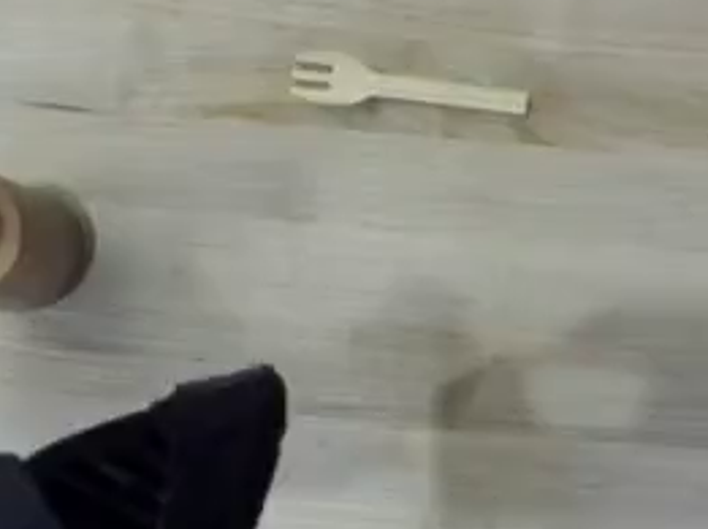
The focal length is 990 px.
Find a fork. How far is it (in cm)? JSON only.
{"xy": [337, 80], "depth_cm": 47.0}
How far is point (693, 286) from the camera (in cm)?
47.3
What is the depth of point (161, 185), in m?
0.47
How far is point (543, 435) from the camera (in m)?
0.47
